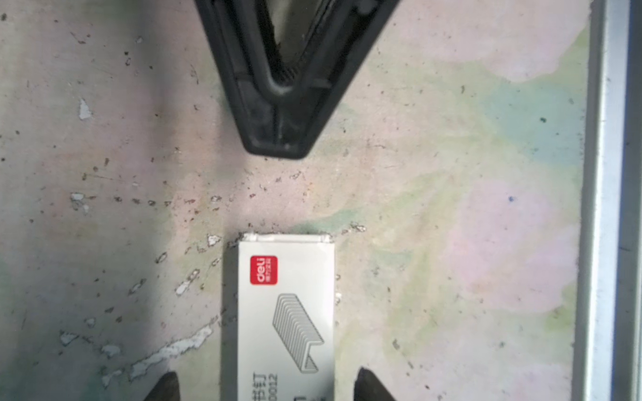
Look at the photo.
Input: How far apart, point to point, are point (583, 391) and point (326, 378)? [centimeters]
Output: 9.6 centimeters.
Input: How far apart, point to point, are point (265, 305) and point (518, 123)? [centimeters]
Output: 11.0 centimeters.
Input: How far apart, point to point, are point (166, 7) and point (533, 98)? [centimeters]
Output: 13.8 centimeters.
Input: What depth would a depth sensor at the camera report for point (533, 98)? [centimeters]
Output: 13.2 centimeters.
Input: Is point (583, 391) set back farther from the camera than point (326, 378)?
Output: Yes.
